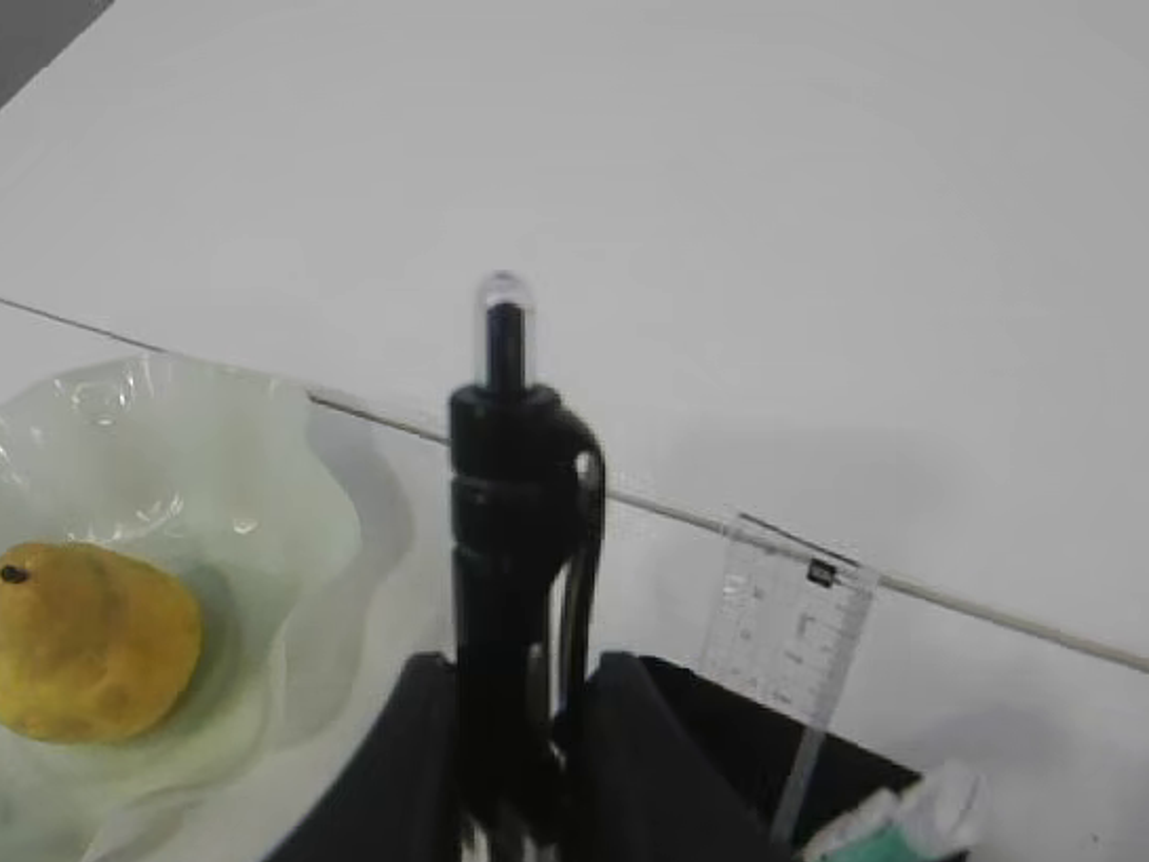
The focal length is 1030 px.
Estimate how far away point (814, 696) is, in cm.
21.1
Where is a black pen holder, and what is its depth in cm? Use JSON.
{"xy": [745, 728], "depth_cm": 21.9}
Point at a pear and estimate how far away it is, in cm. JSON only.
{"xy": [79, 643], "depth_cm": 33.1}
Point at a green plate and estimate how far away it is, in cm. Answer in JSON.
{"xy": [281, 477], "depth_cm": 38.8}
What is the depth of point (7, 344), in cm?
55.3
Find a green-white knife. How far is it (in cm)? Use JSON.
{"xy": [894, 831], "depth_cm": 19.1}
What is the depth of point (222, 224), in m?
0.566
